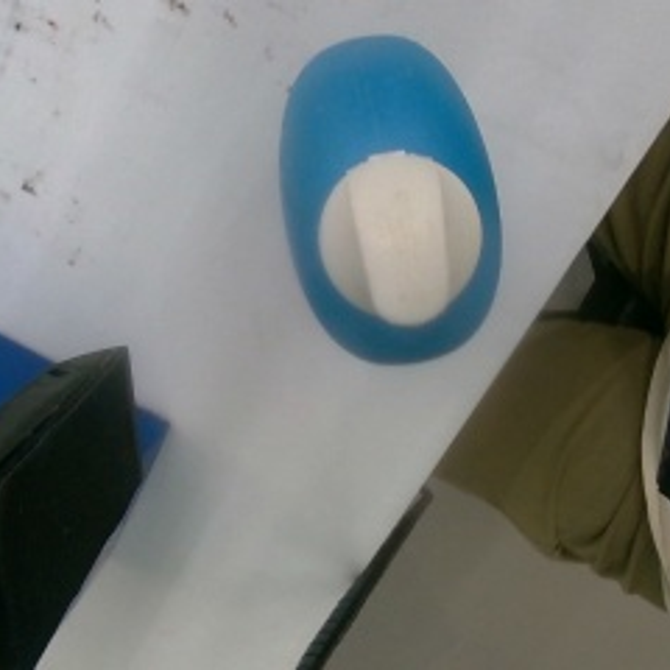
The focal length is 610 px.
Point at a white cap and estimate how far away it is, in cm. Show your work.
Position in the image: (400, 219)
Edges: (363, 309), (437, 162)
Apparent span = √((437 − 363)² + (309 − 162)²) = 165 px
True span ≈ 3.2 cm
Distance = focal length × true span / apparent span = 610 × 3.2 / 165 = 11.8 cm
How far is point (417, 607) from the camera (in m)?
1.041
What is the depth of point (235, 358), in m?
0.322
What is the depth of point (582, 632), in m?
1.039
